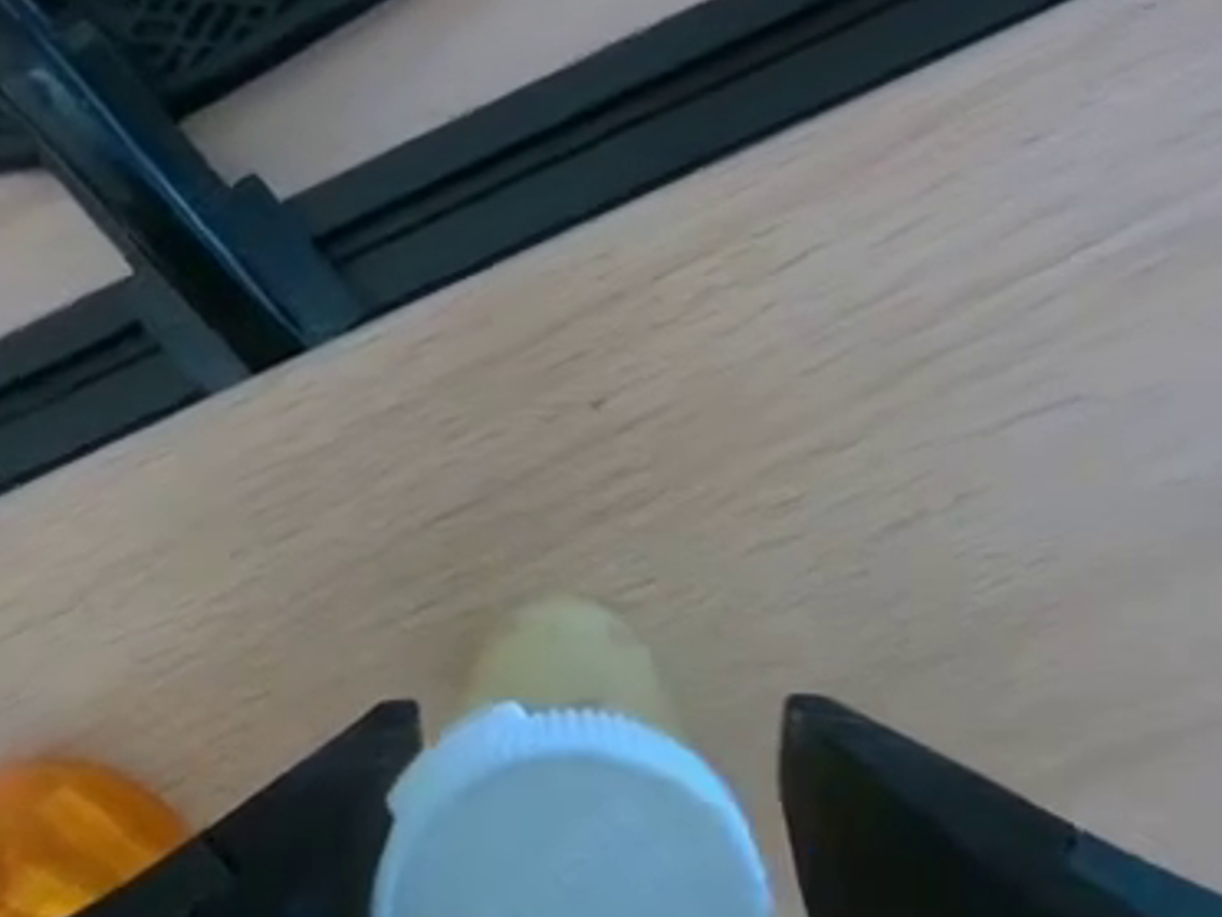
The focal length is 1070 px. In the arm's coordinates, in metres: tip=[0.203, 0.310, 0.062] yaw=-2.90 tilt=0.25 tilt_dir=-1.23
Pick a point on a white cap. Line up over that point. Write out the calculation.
White cap: pixel (573, 915)
Where the gripper would land: (602, 747)
Gap right in the picture ≈ -0.004 m
Gap up in the picture ≈ 0.000 m
Picture right, in the arm's axes = (cos(yaw), sin(yaw)) = (cos(-2.90), sin(-2.90)) = (-0.971, -0.239)
Picture up, in the arm's axes = (-sin(yaw), cos(yaw)) = (0.239, -0.971)
Move = gap right × picture right + gap up × picture up = -0.004 × (-0.971, -0.239) + 0.000 × (0.239, -0.971) = (0.004, 0.001) m
Target = tip + move = (0.203, 0.310) + (0.004, 0.001) = (0.207, 0.311) m
Distance to move = √(0.004² + 0.001²) = 0.004 m
Lined up before moving (within 0.02 m)? 0.004 < 0.02, so yes
